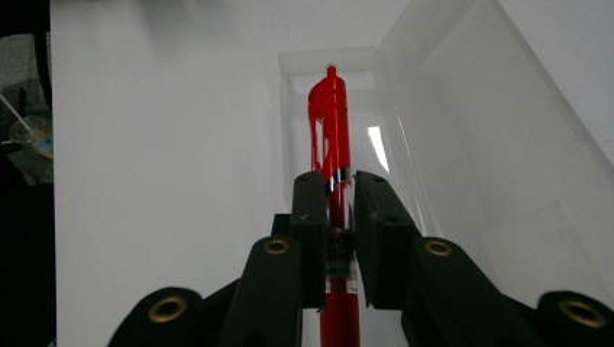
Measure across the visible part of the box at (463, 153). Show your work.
Real size ≈ 20.1 cm
Edge pixels: (284, 153), (601, 153)
Size in pixels = 601 - 284 = 317 px
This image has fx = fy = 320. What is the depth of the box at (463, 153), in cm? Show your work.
Depth = focal length * real size / size in pixels = 320 * 20.1 / 317 = 20.3 cm
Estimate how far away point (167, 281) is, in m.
0.164
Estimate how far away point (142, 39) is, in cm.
26.6
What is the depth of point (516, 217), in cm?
12.4
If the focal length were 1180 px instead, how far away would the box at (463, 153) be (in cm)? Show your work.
Depth = focal length * real size / size in pixels = 1180 * 20.1 / 317 = 74.8 cm
